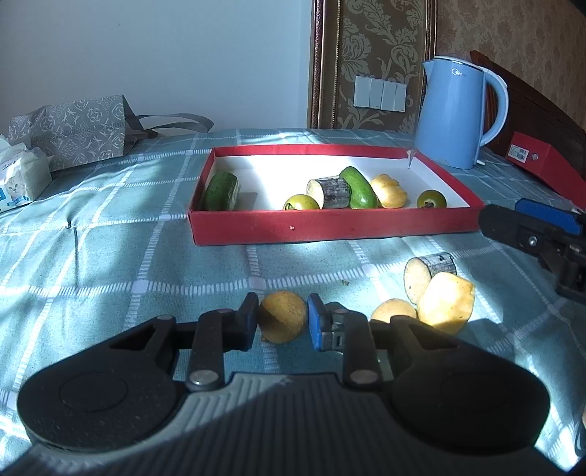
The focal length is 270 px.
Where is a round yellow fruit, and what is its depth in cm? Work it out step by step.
Pixel: (283, 318)
Endpoints: (283, 290), (283, 343)
Size in pixels = 343 - 290 = 53 px
Real size ~ 2.8 cm
Distance from the camera = focal length * real size / size in pixels = 270 * 2.8 / 53 = 14.3 cm
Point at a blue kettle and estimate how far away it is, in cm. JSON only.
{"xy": [457, 113], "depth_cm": 43.1}
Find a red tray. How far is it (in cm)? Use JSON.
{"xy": [329, 229], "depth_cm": 23.1}
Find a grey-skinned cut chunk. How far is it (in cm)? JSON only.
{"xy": [429, 273], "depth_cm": 16.4}
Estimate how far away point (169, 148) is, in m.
0.472
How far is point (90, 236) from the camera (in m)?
0.230
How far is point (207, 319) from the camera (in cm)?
9.1
